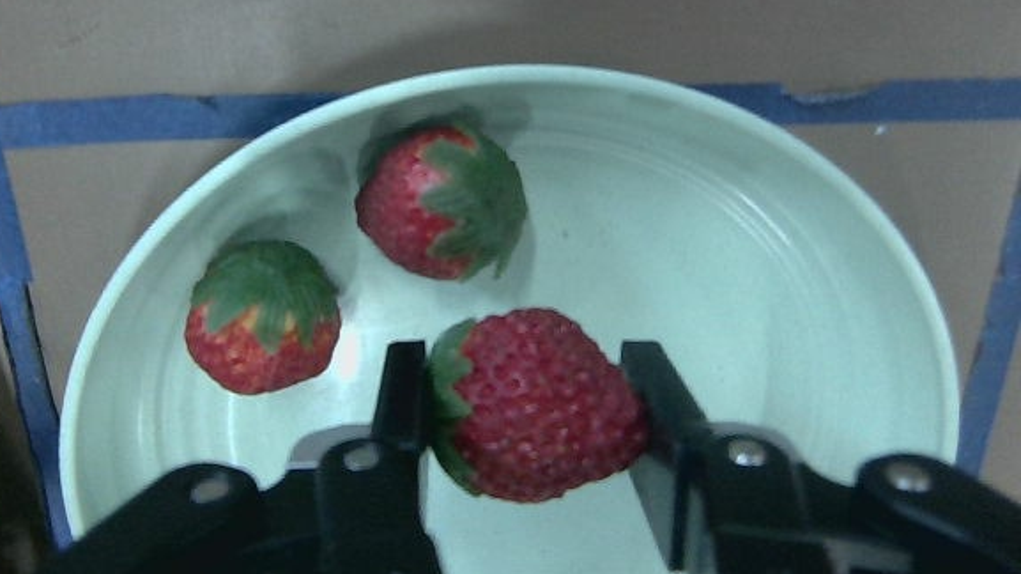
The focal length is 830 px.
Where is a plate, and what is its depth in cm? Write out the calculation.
Location: (689, 227)
Edges: (93, 313), (913, 256)
Span in pixels = √((913 - 93)² + (313 - 256)²) = 822 px
True span ≈ 16.2 cm
Distance = focal length × true span / span in pixels = 830 × 16.2 / 822 = 16.4 cm
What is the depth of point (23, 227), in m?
0.184
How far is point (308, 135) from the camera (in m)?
0.154
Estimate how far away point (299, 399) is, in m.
0.194
